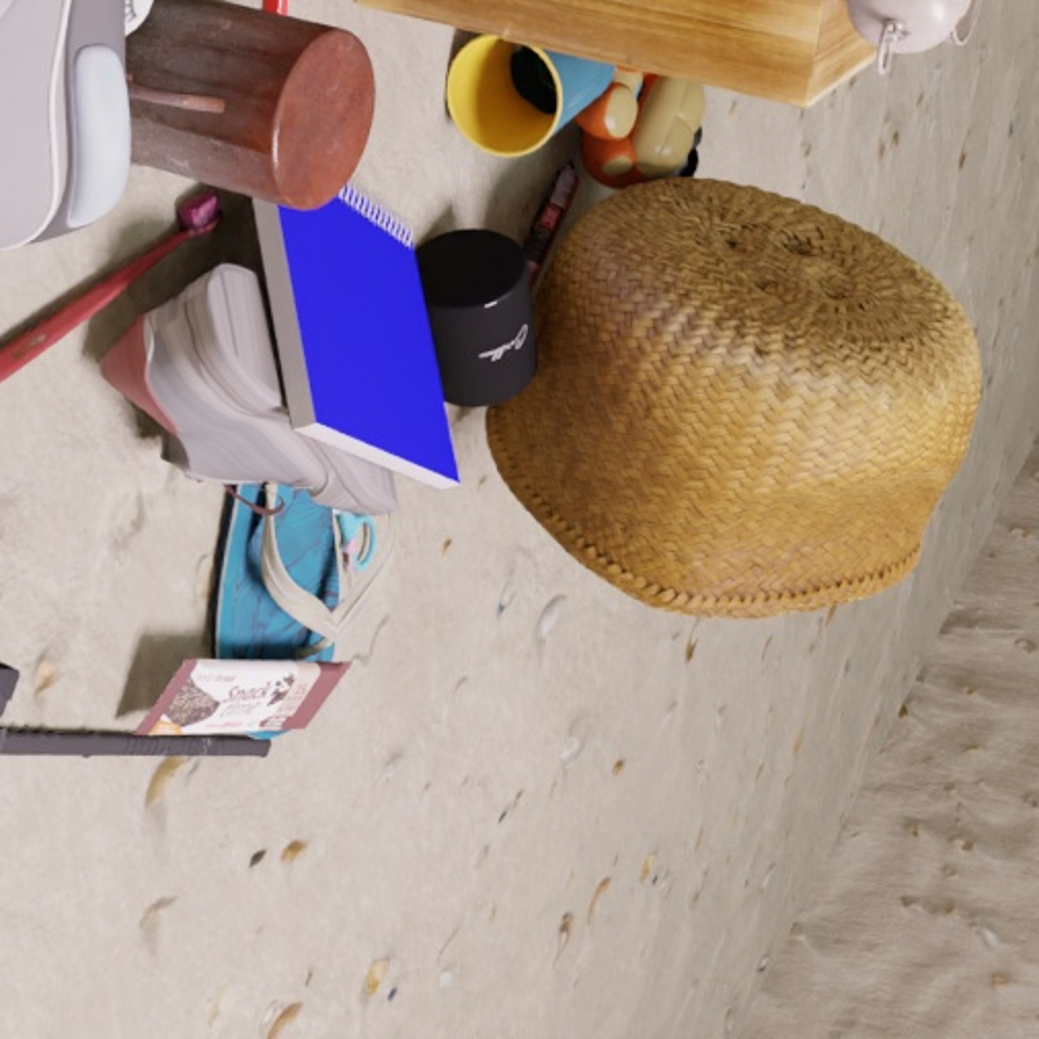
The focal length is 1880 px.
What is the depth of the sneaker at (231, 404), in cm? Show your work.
Opposite edges: (216, 266), (384, 515)
Actual span across the line of sight ≈ 16.1 cm
Span in pixels = √((384 − 216)² + (515 − 266)²) = 300 px
Distance = focal length × actual span ÷ span in pixels = 1880 × 16.1 ÷ 300 = 100.9 cm
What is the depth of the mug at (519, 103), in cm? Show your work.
Opposite edges: (445, 80), (612, 80)
Actual span across the line of sight ≈ 10.8 cm
Span in pixels = 612 − 445 = 167 px
Distance = focal length × actual span ÷ span in pixels = 1880 × 10.8 ÷ 167 = 121.6 cm
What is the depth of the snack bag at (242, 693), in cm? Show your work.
Opposite edges: (136, 730), (348, 666)
Actual span across the line of sight ≈ 12.9 cm
Span in pixels = √((348 − 136)² + (730 − 666)²) = 221 px
Distance = focal length × actual span ÷ span in pixels = 1880 × 12.9 ÷ 221 = 109.7 cm
